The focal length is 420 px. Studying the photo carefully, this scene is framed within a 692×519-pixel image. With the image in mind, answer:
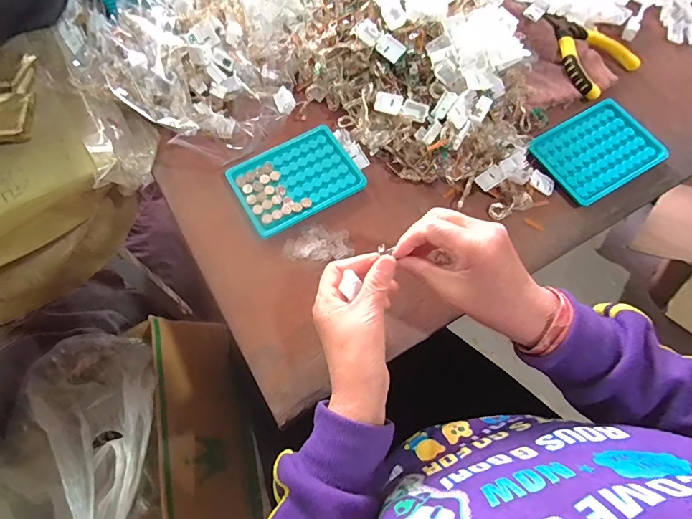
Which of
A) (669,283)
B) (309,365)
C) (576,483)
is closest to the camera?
(576,483)

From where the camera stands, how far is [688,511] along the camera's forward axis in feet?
0.680

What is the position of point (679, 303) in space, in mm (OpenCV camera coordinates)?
(794, 106, 1067)

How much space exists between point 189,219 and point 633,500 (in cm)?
41.6

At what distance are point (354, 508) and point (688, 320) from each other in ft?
3.713

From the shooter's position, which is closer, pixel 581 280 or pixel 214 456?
pixel 214 456

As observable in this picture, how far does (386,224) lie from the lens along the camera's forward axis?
45.4 cm

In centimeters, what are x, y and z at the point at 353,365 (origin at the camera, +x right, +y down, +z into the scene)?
(0.4, 8.0, 31.7)

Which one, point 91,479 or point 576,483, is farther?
point 91,479

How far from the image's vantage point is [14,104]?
0.421 m

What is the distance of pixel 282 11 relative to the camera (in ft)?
1.810

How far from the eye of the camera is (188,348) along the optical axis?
65.0 centimetres

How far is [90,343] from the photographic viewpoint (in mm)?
680

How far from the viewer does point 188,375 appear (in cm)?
63.3

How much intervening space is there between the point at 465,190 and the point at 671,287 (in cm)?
101.5

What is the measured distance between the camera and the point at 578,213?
473 mm

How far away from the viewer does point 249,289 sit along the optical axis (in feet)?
1.343

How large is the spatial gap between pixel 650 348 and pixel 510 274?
126 millimetres

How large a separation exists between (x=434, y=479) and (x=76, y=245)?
0.474 m

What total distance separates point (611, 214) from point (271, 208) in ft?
1.199

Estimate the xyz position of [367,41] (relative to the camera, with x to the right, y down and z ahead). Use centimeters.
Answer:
(2.2, -23.8, 45.6)

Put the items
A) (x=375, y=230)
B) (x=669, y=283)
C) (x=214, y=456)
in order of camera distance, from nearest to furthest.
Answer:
(x=375, y=230)
(x=214, y=456)
(x=669, y=283)

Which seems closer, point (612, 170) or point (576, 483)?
point (576, 483)
